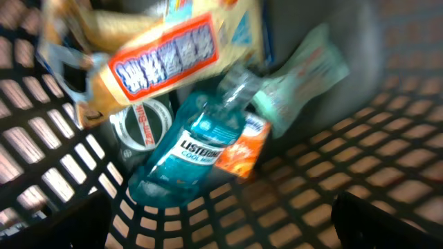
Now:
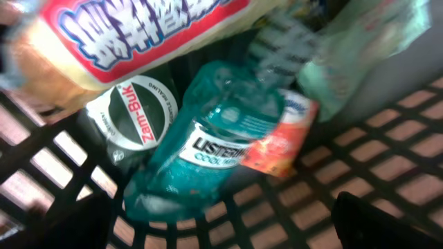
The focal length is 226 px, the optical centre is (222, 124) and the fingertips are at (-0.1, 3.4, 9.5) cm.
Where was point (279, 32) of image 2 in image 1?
[236, 75]
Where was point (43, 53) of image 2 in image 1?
[105, 83]
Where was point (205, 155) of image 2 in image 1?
[188, 153]
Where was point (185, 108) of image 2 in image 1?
[177, 120]
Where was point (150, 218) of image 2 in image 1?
[146, 202]
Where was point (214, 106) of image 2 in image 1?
[196, 119]
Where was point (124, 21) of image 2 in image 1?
[147, 68]
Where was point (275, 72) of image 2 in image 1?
[235, 99]
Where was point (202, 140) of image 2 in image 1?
[187, 142]
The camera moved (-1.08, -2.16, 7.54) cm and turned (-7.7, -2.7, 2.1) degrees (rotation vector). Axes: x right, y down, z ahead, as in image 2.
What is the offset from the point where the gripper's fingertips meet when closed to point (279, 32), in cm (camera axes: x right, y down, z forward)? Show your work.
Same point in image 1: (236, 75)
Lens distortion: small
With the camera's turn undone = (236, 75) rotated by (7.7, 2.7, -2.1) degrees = (245, 41)
Disparity in x = 245 − 279 = -34 px
Pixels from centre = 245 − 222 = 23 px
Depth = (focal length × move right − pixels from centre × move ahead) ÷ disparity = (226 × (-1.08) − 23 × 7.54) ÷ (-34) = (-244.08 − 173.42) ÷ (-34) = -417.5 ÷ (-34) = 12.3 cm
Right of the camera = (x − centre x) × depth ÷ focal length = (279 − 222) × 12.3 ÷ 226 = 3.1 cm
Down from the camera = (y − centre y) × depth ÷ focal length = (32 − 124) × 12.3 ÷ 226 = -5.0 cm
Offset = (right, down, depth) − fingertips = (3.1, -5.0, 12.3) − (-0.1, 3.4, 9.5) = (3.2, -8.4, 2.8) cm
Between the fingers? no
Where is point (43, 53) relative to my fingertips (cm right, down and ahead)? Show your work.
Same point in image 1: (105, 83)
Lens distortion: small
With the camera's turn undone = (105, 83) rotated by (7.7, 2.7, -2.1) degrees = (113, 56)
Disparity in x = 113 − 43 = 70 px
Pixels from centre = 113 − 222 = -109 px
Depth = (focal length × move right − pixels from centre × move ahead) ÷ disparity = (226 × (-1.08) − (-109) × 7.54) ÷ 70 = (-244.08 − (-821.86)) ÷ 70 = 577.78 ÷ 70 = 8.3 cm
Right of the camera = (x − centre x) × depth ÷ focal length = (43 − 222) × 8.3 ÷ 226 = -6.6 cm
Down from the camera = (y − centre y) × depth ÷ focal length = (53 − 124) × 8.3 ÷ 226 = -2.6 cm
Offset = (right, down, depth) − fingertips = (-6.6, -2.6, 8.3) − (-0.1, 3.4, 9.5) = (-6.5, -6.0, -1.2) cm
Between the fingers? no
